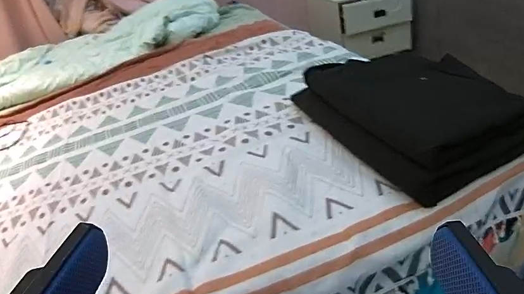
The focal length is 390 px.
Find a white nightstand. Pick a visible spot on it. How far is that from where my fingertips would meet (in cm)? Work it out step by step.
Where the fingertips would meet: pixel (271, 224), depth ~ 12.9 cm
White nightstand: pixel (370, 26), depth ~ 180.9 cm
Ahead = object depth - fingertip depth = 180.9 - 12.9 = 168.0 cm
Right of the fingertips ~ 49.2 cm
Down from the fingertips ~ -46.9 cm
Distance = sqrt(ahead**2 + right**2 + down**2) = sqrt(168.0**2 + 49.2**2 + (-46.9)**2) = 181.2 cm
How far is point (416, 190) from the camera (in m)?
0.504
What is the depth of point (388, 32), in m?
1.861
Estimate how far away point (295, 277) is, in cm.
45.4
